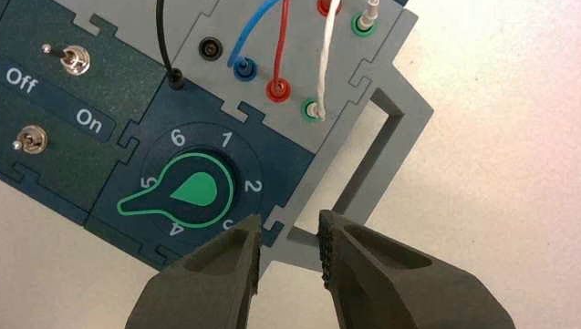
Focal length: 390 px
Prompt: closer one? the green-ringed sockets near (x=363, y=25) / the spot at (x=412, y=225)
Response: The green-ringed sockets near (x=363, y=25)

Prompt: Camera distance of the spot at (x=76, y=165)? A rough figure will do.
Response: 224 mm

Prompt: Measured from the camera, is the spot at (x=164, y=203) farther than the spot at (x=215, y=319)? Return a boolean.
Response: True

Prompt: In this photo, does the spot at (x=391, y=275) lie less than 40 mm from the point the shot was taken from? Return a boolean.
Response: False

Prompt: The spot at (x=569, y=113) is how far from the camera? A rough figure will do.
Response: 324 mm

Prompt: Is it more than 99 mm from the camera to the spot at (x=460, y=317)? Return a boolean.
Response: False

